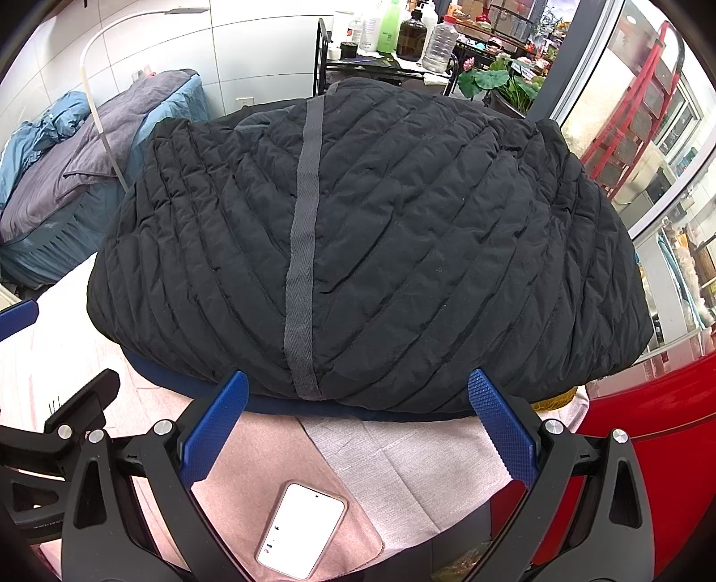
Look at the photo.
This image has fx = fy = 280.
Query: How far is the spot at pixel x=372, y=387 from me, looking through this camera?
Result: Roughly 14.7cm.
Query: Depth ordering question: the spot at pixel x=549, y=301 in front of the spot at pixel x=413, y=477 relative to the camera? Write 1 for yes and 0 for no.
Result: 1
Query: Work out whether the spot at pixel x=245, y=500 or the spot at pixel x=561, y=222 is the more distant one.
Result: The spot at pixel x=245, y=500.
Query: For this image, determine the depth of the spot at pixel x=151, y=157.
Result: Roughly 19.6cm.
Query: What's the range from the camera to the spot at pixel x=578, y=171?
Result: Roughly 17.3cm.
